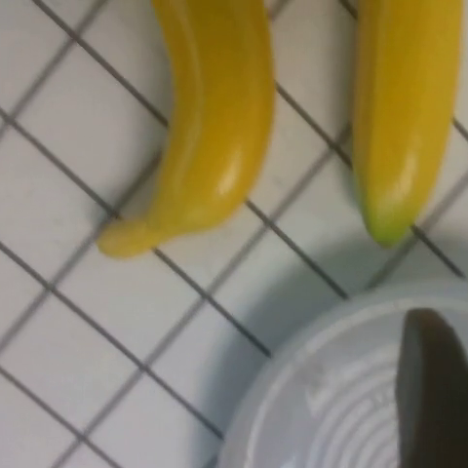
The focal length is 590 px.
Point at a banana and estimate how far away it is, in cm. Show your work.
Location: (408, 44)
Edge pixels: (353, 119), (449, 124)
Apparent size = sqrt((449 - 353)^2 + (124 - 119)^2) = 96 px
Actual size: about 3.5 cm
Depth = focal length * actual size / apparent size = 590 * 3.5 / 96 = 21.5 cm
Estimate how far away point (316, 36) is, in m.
0.23
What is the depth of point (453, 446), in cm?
6.9
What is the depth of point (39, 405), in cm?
25.0
